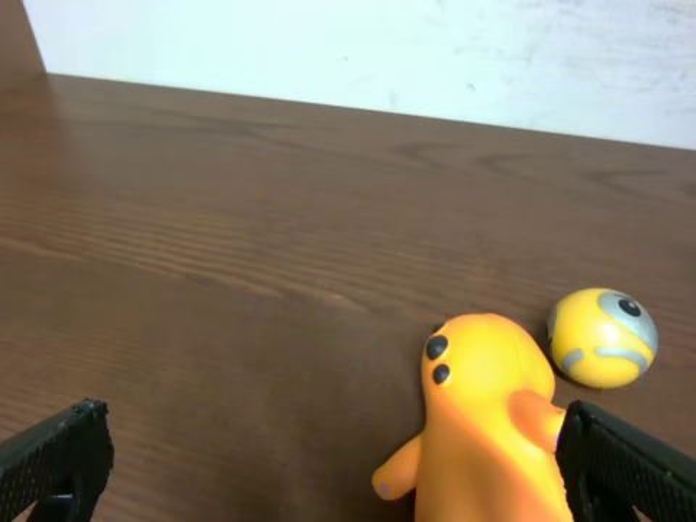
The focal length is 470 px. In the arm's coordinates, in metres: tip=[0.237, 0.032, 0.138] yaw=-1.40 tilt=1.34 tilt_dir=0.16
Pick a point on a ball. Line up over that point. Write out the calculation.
Ball: at (601, 337)
Spot straight below the gripper: below the image
Gap right in the image ≈ 0.152 m
Gap up in the image ≈ 0.119 m
Image right, in the arm's axes = (cos(yaw), sin(yaw)) = (cos(-1.40), sin(-1.40)) = (0.170, -0.985)
Image up, in the arm's axes = (-sin(yaw), cos(yaw)) = (0.985, 0.170)
Move = gap right × image right + gap up × image up = 0.152 × (0.170, -0.985) + 0.119 × (0.985, 0.170) = (0.143, -0.129) m
Goal = tip + move = (0.237, 0.032) + (0.143, -0.129) = (0.380, -0.097) m
Length of the move = √(0.143² + (-0.129)²) = 0.193 m
Lined up already (within 0.02 m)? 0.193 ≥ 0.02, so no
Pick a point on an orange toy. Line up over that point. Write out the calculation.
Orange toy: at (485, 422)
Spot straight below the gripper: below the image
Gap right in the image ≈ 0.070 m
Gap up in the image ≈ 0.057 m
Image right, in the arm's axes = (cos(yaw), sin(yaw)) = (cos(-1.40), sin(-1.40)) = (0.170, -0.985)
Image up, in the arm's axes = (-sin(yaw), cos(yaw)) = (0.985, 0.170)
Move = gap right × image right + gap up × image up = 0.070 × (0.170, -0.985) + 0.057 × (0.985, 0.170) = (0.068, -0.059) m
Goal = tip + move = (0.237, 0.032) + (0.068, -0.059) = (0.305, -0.027) m
Length of the move = √(0.068² + (-0.059)²) = 0.090 m
Lined up already (within 0.02 m)? 0.090 ≥ 0.02, so no
